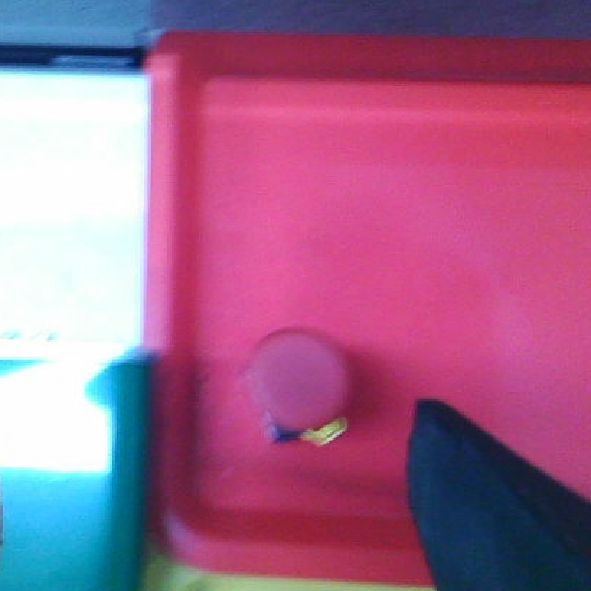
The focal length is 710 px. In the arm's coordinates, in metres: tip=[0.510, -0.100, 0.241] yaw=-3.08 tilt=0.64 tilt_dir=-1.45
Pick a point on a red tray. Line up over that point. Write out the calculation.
Red tray: at (440, 202)
Where the gripper would land: (235, 473)
Error right in the picture ≈ 0.104 m
Error up in the picture ≈ 0.125 m
Picture right, in the arm's axes = (cos(yaw), sin(yaw)) = (cos(-3.08), sin(-3.08)) = (-0.998, -0.062)
Picture up, in the arm's axes = (-sin(yaw), cos(yaw)) = (0.062, -0.998)
Move = error right * picture right + error up * picture up = 0.104 * (-0.998, -0.062) + 0.125 * (0.062, -0.998) = (-0.096, -0.131) m
Goal = tip + move = (0.510, -0.100) + (-0.096, -0.131) = (0.414, -0.231) m
Length of the move = sqrt((-0.096)^2 + (-0.131)^2) = 0.162 m
Lined up already (within 0.02 m)? 0.162 >= 0.02, so no
